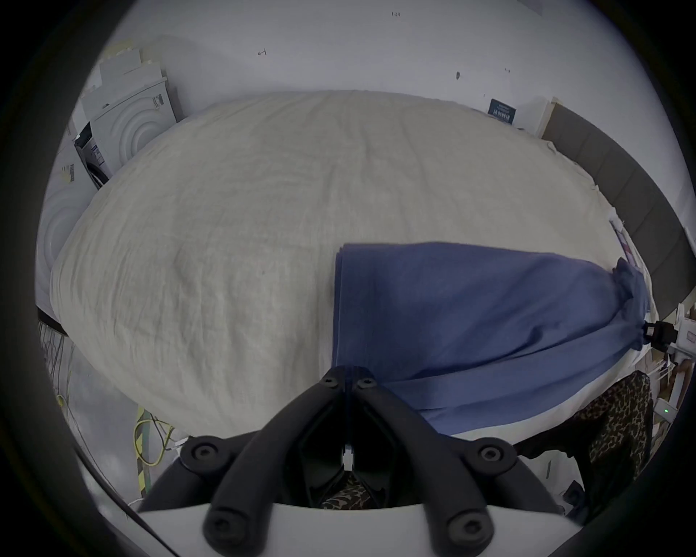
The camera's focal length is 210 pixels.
A string stretched from the surface at x=511, y=179 to the surface at x=382, y=277 would measure 0.333 m.
The segment joining the surface at x=204, y=124 and the surface at x=195, y=216 has a length of 0.576 m.
The distance between the lens and the surface at x=511, y=179 is 0.260 m.
From the lens, the surface at x=382, y=277 is about 0.151 m away.
